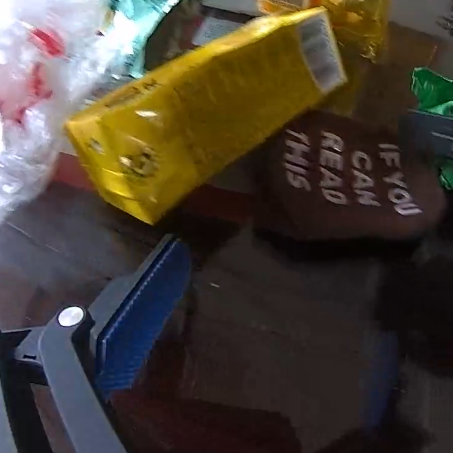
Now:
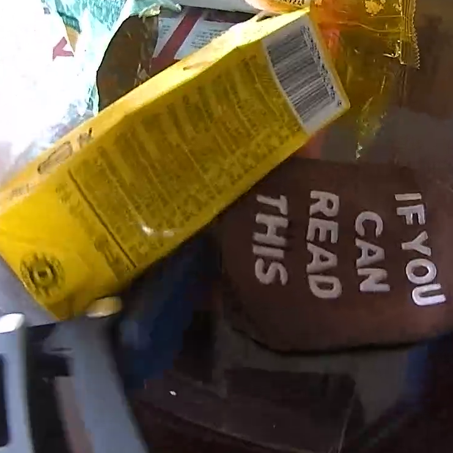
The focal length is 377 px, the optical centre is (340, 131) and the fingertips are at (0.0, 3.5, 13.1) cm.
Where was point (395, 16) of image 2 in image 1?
[373, 25]
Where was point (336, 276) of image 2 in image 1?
[341, 192]
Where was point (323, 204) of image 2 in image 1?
[331, 141]
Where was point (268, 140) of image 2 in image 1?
[296, 93]
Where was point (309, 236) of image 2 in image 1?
[321, 162]
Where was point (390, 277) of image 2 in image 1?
[378, 197]
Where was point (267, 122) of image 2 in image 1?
[297, 81]
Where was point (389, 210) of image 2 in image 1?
[374, 154]
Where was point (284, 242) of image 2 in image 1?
[306, 163]
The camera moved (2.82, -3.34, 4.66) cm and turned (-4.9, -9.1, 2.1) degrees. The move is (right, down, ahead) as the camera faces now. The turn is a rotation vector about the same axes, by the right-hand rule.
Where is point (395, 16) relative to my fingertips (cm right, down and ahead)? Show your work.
In image 1: (373, 25)
Lens distortion: small
Corrected for the turn = (373, 25) rotated by (4.9, 9.1, -2.1) degrees = (432, -17)
Disparity in x = 432 - 395 = 37 px
Pixels from centre = 432 - 340 = 92 px
Depth = (focal length · move right - pixels from centre · move ahead) / disparity = (377 · 2.82 - 92 · 4.66) / 37 = (1063.14 - 428.72) / 37 = 634.42 / 37 = 17.1 cm
Right of the camera ≈ 2.6 cm
Down from the camera ≈ -5.4 cm
From the fingertips = (right, down, depth) - fingertips = (2.6, -5.4, 17.1) - (0.0, 3.5, 13.1) = (2.6, -8.9, 4.0) cm
Between the fingers? no
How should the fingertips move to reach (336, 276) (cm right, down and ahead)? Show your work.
In image 1: (341, 192)
Lens distortion: small
Corrected for the turn = (341, 192) rotated by (4.9, 9.1, -2.1) degrees = (403, 159)
Disparity in y = 159 - 276 = -117 px
Pixels from centre = 159 - 131 = 28 px
Depth = (focal length · move down - pixels from centre · move ahead) / disparity = (377 · (-3.34) - 28 · 4.66) / (-117) = (-1259.18 - 130.48) / (-117) = -1389.66 / (-117) = 11.9 cm
Right of the camera ≈ -0.1 cm
Down from the camera ≈ 4.8 cm
From the fingertips = (right, down, depth) - fingertips = (-0.1, 4.8, 11.9) - (0.0, 3.5, 13.1) = (-0.1, 1.3, -1.2) cm
Between the fingers? yes
